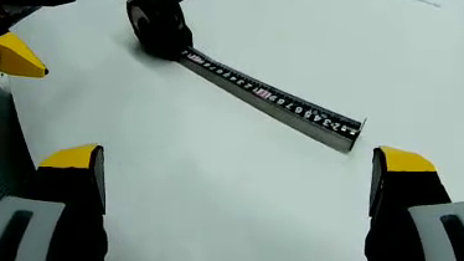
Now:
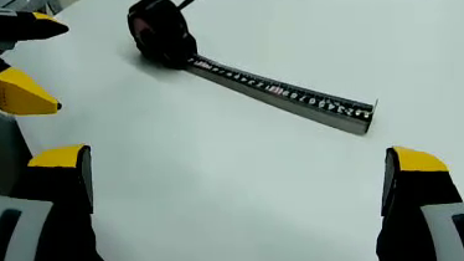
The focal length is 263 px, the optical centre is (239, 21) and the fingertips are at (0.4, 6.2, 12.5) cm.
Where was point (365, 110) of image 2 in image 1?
[351, 127]
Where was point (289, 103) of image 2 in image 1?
[276, 109]
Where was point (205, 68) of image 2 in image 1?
[197, 63]
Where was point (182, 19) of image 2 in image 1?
[179, 10]
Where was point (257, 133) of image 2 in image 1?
[238, 136]
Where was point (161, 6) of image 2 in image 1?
out of view
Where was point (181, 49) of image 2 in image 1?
[176, 40]
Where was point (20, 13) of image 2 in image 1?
out of view
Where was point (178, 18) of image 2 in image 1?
[174, 9]
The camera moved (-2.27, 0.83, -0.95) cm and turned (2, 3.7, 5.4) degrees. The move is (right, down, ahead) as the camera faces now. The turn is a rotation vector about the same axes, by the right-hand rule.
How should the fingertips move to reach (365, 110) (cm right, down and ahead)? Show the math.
Match in image 1: (351, 127)
Lens distortion: large, but it has little effect on this depth
Corrected for the turn = (351, 127) rotated by (-2, -3.7, -5.4) degrees = (343, 125)
Parallax in x = 343 - 365 = -22 px
Pixels from centre = 343 - 239 = 104 px
Depth = (focal length * move right - pixels from centre * move ahead) / parallax = (263 * (-2.27) - 104 * (-0.95)) / (-22) = (-597.01 - (-98.8)) / (-22) = -498.21 / (-22) = 22.6 cm
Right of the camera ≈ 12.3 cm
Down from the camera ≈ 8.7 cm
Offset = (right, down, depth) - fingertips = (12.3, 8.7, 22.6) - (0.4, 6.2, 12.5) = (11.9, 2.5, 10.1) cm
Is that point where the fingertips would close? no
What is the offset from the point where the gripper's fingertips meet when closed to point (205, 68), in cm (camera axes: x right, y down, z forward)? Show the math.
Match in image 1: (197, 63)
Lens distortion: small
Corrected for the turn = (197, 63) rotated by (-2, -3.7, -5.4) degrees = (184, 78)
Parallax in x = 184 - 205 = -21 px
Pixels from centre = 184 - 239 = -55 px
Depth = (focal length * move right - pixels from centre * move ahead) / parallax = (263 * (-2.27) - (-55) * (-0.95)) / (-21) = (-597.01 - 52.25) / (-21) = -649.26 / (-21) = 30.9 cm
Right of the camera ≈ -4.1 cm
Down from the camera ≈ 5.7 cm
Offset = (right, down, depth) - fingertips = (-4.1, 5.7, 30.9) - (0.4, 6.2, 12.5) = (-4.5, -0.5, 18.4) cm
Is that point where the fingertips would close? no
